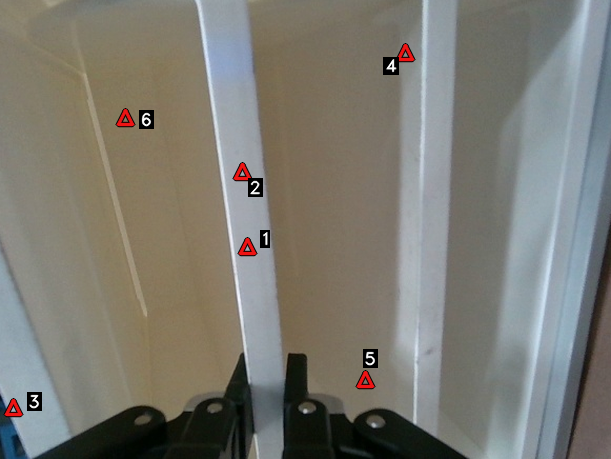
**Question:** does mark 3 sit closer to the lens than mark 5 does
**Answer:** yes

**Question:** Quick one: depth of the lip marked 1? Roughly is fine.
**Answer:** 0.12 m

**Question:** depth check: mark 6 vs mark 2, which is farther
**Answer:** mark 6

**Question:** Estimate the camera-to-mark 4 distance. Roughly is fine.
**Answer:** 0.14 m

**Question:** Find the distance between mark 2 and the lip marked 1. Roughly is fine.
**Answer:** 0.02 m

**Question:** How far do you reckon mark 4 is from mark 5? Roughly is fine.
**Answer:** 0.17 m

